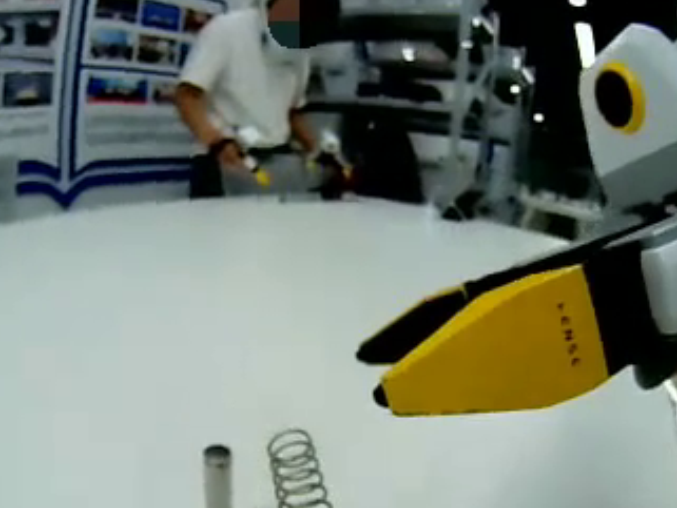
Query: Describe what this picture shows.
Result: A yellow and black robot gripper reaches over a white table with a coil spring and a small metal cylinder on it, while a person in a white shirt stands on the far side.
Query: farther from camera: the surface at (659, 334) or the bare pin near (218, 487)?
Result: the bare pin near (218, 487)
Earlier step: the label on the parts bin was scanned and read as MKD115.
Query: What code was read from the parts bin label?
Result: MKD115
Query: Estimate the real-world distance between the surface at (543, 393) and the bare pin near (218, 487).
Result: 132mm
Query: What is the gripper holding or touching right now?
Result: Nothing
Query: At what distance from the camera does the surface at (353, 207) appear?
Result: 1449mm
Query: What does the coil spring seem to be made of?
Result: It seems to be made of metal wire.
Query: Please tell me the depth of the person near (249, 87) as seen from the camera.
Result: 1447mm
